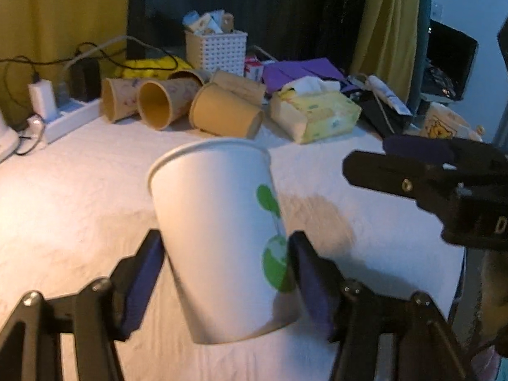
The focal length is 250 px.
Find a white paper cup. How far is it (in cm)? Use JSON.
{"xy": [211, 190], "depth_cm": 10.1}
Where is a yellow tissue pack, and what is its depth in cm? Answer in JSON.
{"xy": [312, 117], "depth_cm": 32.0}
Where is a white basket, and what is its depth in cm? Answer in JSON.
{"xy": [211, 51], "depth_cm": 42.5}
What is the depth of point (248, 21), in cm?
76.4
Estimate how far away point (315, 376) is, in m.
0.122
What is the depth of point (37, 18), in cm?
26.2
